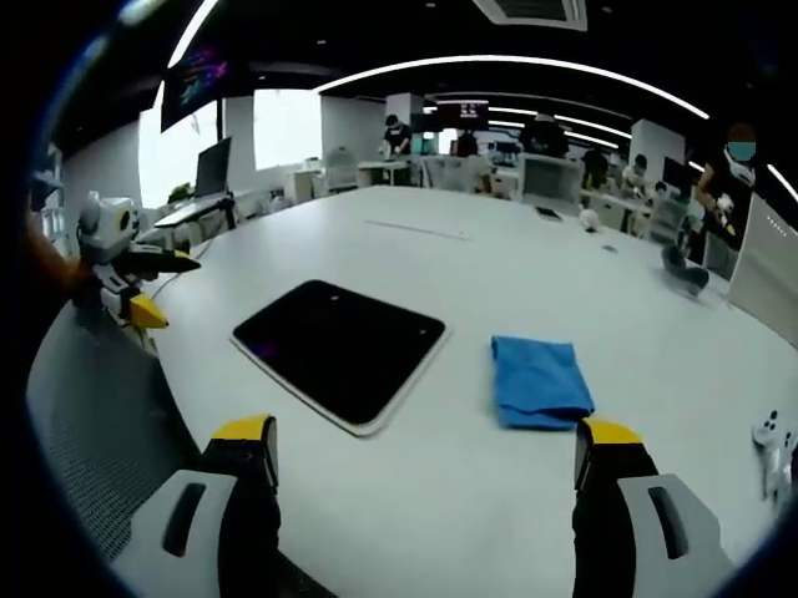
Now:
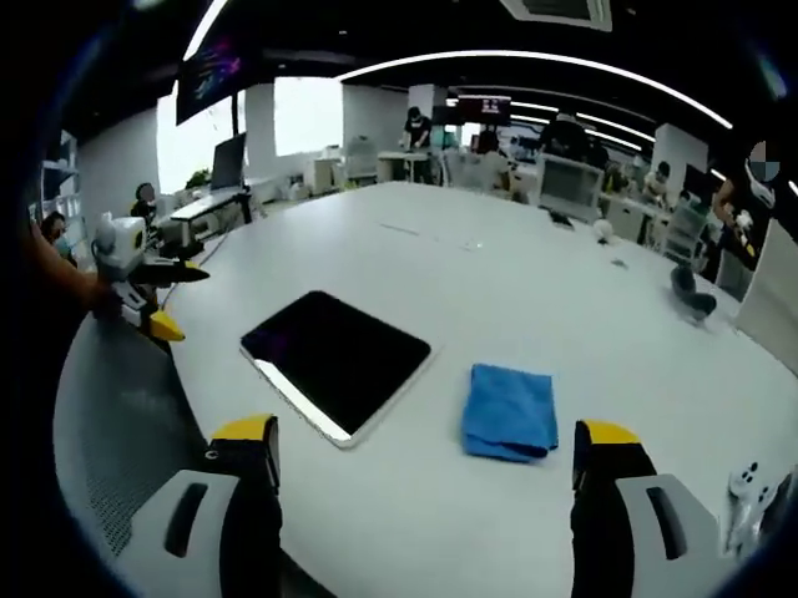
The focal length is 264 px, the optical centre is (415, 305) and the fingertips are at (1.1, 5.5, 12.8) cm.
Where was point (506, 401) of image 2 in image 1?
[534, 369]
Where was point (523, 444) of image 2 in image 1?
[565, 407]
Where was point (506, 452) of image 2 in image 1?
[546, 420]
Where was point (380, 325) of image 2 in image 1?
[387, 307]
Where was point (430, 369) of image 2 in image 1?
[446, 346]
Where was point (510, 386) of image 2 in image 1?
[534, 355]
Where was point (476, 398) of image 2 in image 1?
[504, 368]
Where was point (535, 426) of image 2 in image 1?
[569, 390]
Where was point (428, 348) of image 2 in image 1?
[442, 326]
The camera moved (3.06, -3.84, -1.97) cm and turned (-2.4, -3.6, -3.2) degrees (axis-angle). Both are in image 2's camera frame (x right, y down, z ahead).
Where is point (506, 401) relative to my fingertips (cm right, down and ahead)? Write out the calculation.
In image 1: (534, 369)
Lens distortion: small
Corrected for the turn = (534, 369) rotated by (2.4, 3.6, 3.2) degrees = (550, 366)
Shift in x = 550 - 506 = 44 px
Pixels from centre = 550 - 415 = 135 px
Depth = (focal length * move right - pixels from centre * move ahead) / shift = (264 * 3.06 - 135 * (-1.97)) / 44 = (807.84 - (-265.95)) / 44 = 1073.79 / 44 = 24.4 cm
Right of the camera: about 9.2 cm
Down from the camera: about 9.7 cm
From the fingertips = (right, down, depth) - fingertips = (9.2, 9.7, 24.4) - (1.1, 5.5, 12.8) = (8.1, 4.2, 11.6) cm
Between the fingers? no
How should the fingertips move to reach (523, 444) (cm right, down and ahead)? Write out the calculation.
In image 1: (565, 407)
Lens distortion: too large to triangulate
Depth: about 19.5 cm
Right of the camera: about 9.4 cm
Down from the camera: about 12.2 cm
From the fingertips = (right, down, depth) - fingertips = (9.4, 12.2, 19.5) - (1.1, 5.5, 12.8) = (8.3, 6.7, 6.7) cm
Between the fingers? no
